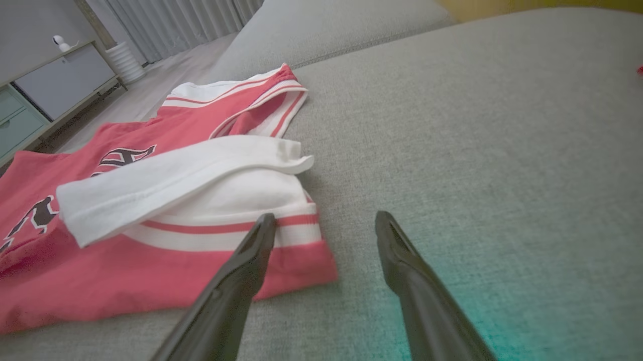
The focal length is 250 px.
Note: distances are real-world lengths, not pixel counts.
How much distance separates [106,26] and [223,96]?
3.625 metres

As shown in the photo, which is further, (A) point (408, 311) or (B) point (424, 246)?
(B) point (424, 246)

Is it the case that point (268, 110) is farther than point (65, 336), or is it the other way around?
point (268, 110)

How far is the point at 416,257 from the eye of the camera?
0.082 meters

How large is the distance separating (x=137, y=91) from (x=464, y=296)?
301.1 centimetres

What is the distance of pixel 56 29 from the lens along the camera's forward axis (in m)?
2.078

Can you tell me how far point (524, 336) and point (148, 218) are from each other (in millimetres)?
169

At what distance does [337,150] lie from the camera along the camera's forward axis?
0.160m

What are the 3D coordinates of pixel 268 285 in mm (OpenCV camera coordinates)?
(-23, 35, 104)

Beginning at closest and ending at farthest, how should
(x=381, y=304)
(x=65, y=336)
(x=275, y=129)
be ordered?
(x=381, y=304) < (x=65, y=336) < (x=275, y=129)

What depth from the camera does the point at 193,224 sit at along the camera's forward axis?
120mm

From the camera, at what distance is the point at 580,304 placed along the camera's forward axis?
8.2cm

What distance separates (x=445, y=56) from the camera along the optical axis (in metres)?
0.221

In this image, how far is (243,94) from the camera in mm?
243

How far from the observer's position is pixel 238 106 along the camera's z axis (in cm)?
22.6

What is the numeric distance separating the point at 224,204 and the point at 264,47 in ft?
1.776

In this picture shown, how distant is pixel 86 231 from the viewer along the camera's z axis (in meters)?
0.120

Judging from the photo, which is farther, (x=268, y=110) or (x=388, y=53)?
(x=388, y=53)

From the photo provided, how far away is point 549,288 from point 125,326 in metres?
0.185

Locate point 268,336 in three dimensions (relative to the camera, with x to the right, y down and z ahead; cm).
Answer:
(-2.2, 5.6, 10.2)

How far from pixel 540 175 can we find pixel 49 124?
2.648 m

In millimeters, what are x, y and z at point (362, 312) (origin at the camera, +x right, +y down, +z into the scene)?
(16, 44, 97)

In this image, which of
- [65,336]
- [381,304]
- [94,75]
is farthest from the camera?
[94,75]
